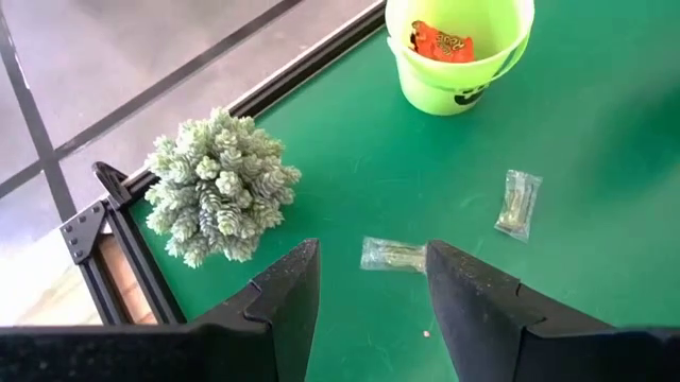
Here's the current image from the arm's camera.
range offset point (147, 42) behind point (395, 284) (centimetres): 136.5
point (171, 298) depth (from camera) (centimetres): 40.3
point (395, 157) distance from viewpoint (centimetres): 42.9
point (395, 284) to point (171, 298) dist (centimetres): 26.2
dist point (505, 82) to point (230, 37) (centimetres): 157.1
